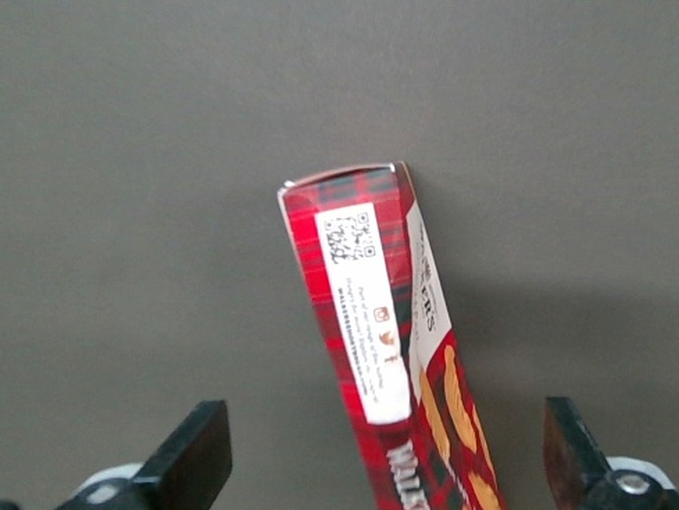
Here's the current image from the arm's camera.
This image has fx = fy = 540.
If I want the fingers aimed exactly at the box at <378, 334>, how do I shift them without going forward (inches)? Digits only. Positive means right and down.
-0.1, -0.6
What's the remaining forward stroke to the box at <378, 334> (inches)? Digits only.
0.6
